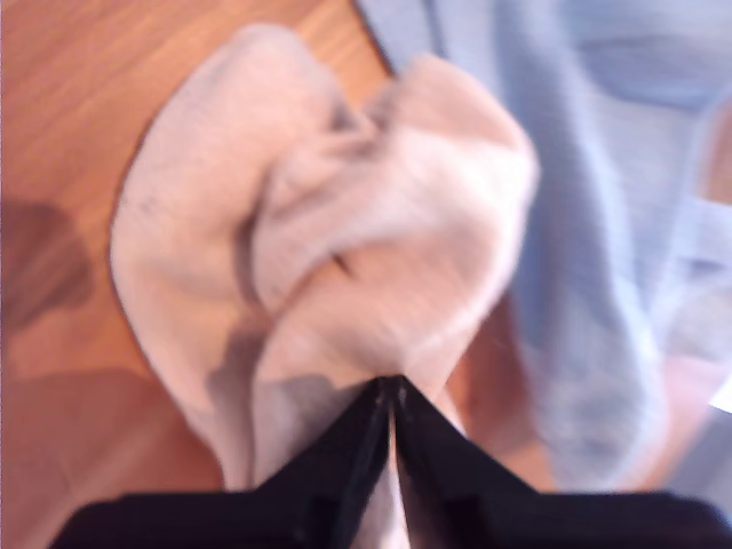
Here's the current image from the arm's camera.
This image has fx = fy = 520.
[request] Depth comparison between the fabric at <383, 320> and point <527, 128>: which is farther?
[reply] point <527, 128>
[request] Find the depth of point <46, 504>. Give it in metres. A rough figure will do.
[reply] approx. 0.14 metres
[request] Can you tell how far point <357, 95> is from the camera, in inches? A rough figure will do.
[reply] approx. 6 inches
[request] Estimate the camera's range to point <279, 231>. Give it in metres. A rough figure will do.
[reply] approx. 0.13 metres
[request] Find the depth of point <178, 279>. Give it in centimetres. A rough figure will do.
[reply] approx. 13 centimetres
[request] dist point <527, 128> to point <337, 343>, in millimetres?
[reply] approx. 99 millimetres
